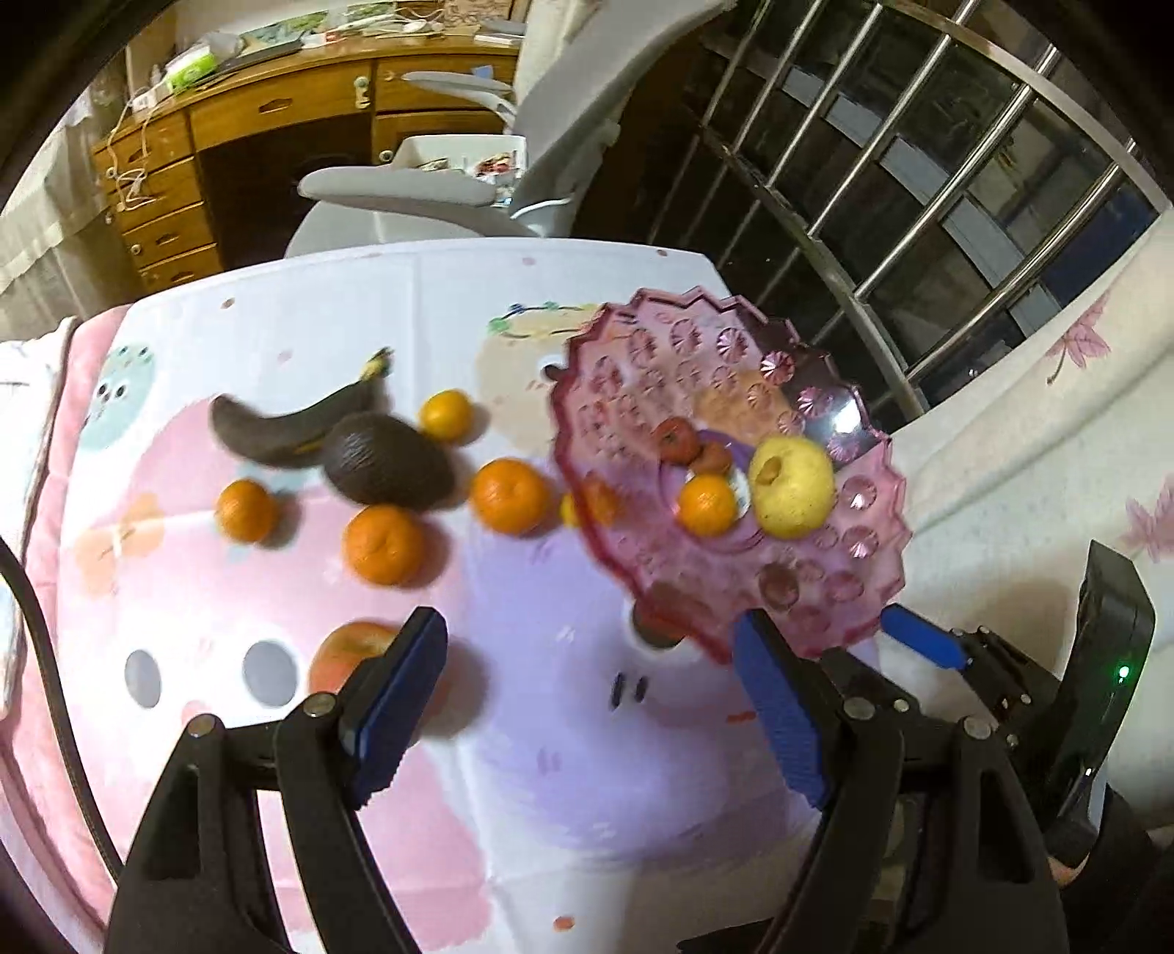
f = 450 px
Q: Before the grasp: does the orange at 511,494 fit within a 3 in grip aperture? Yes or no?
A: Yes
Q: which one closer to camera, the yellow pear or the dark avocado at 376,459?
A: The dark avocado
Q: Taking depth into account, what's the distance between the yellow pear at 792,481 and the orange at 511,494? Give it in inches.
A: 6.9 in
